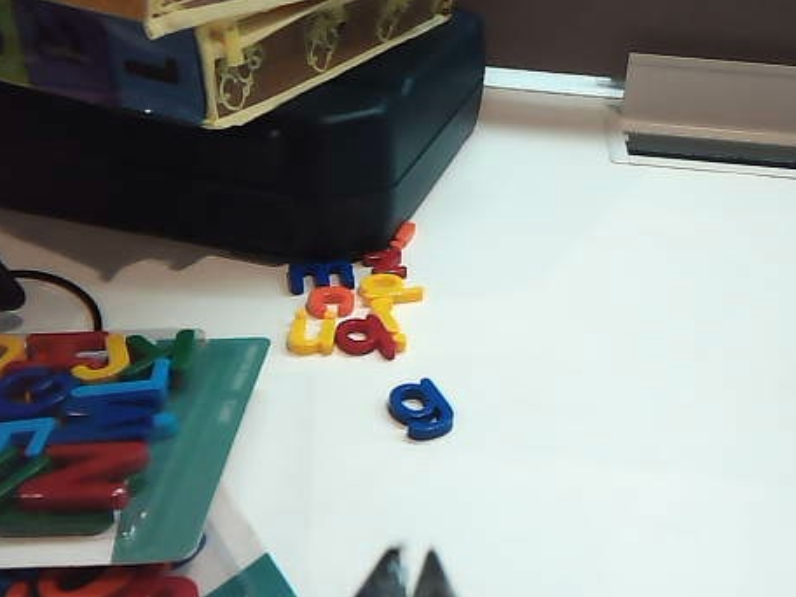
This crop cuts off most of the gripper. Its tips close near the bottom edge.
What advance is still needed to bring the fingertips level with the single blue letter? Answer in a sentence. The gripper's remaining advance to be level with the single blue letter is 20.6 cm.
